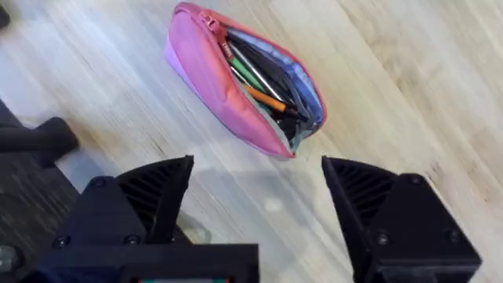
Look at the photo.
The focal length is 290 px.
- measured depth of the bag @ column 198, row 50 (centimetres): 32
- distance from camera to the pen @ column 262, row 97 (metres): 0.37
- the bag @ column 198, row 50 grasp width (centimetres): 11
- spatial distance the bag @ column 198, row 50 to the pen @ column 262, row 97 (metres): 0.10
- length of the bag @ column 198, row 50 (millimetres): 226
